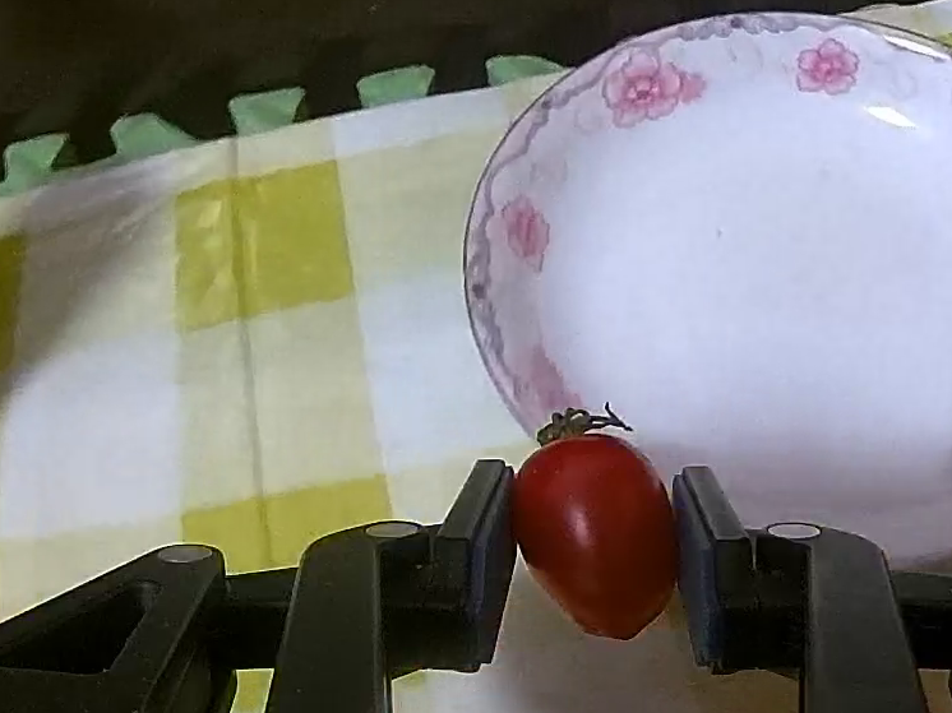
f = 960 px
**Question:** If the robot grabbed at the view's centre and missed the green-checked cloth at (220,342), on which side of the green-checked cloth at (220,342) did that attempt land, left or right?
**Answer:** right

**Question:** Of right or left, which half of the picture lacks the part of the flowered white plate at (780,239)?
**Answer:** left

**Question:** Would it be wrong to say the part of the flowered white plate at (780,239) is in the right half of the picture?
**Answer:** no

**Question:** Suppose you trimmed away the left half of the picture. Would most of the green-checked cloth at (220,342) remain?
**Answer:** no

